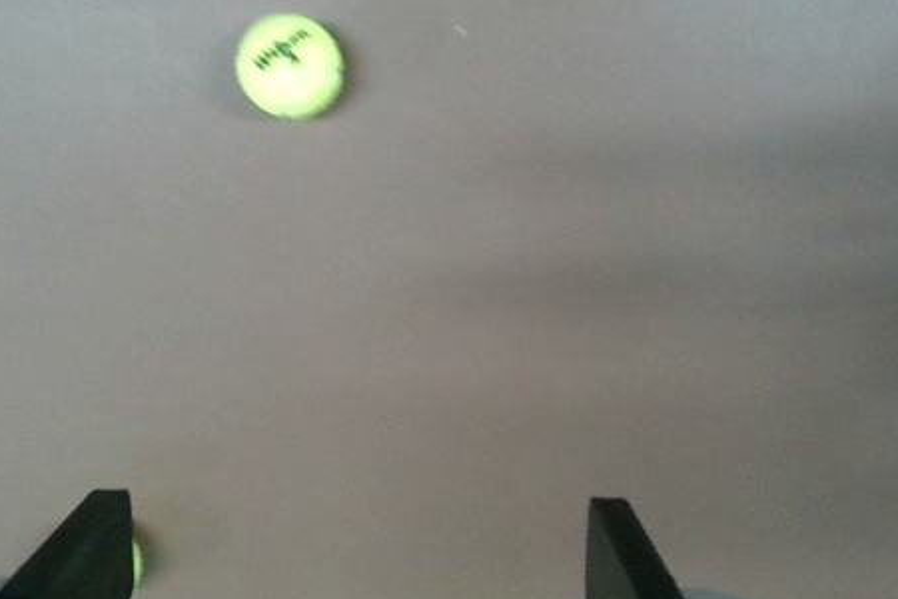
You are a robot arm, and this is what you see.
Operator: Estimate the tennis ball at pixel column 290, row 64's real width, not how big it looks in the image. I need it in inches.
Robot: 2.8 inches.
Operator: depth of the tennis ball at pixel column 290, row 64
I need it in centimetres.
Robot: 50.0 centimetres.
